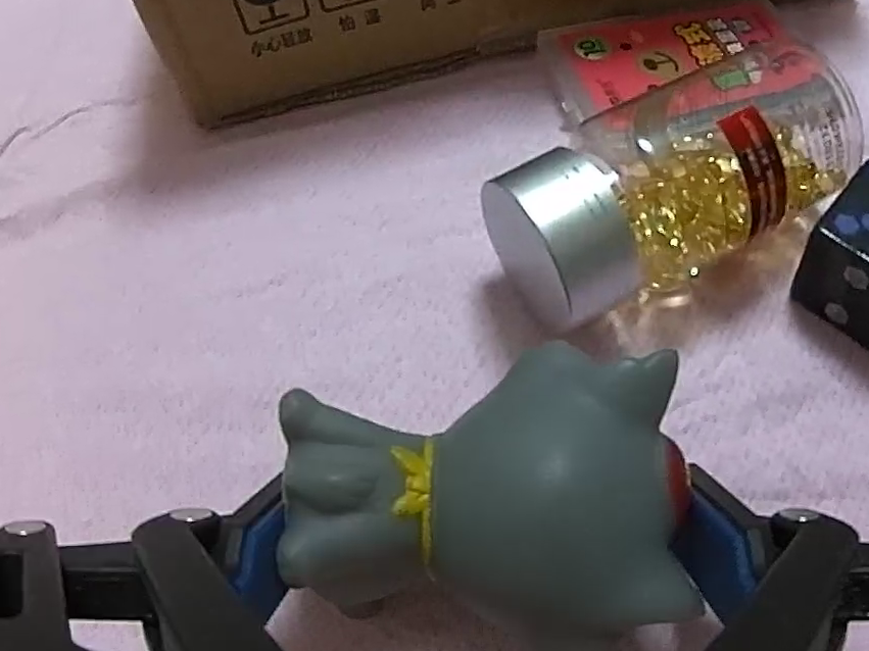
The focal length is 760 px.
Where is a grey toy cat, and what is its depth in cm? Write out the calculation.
Position in the image: (545, 506)
Opposite edges: (285, 531), (688, 491)
Size in the image = √((688 - 285)² + (531 - 491)²) = 405 px
Actual size ≈ 6.7 cm
Depth = focal length × actual size / size in the image = 760 × 6.7 / 405 = 12.6 cm
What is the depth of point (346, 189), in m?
0.215
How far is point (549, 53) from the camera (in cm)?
23.0
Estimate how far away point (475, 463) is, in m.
0.121
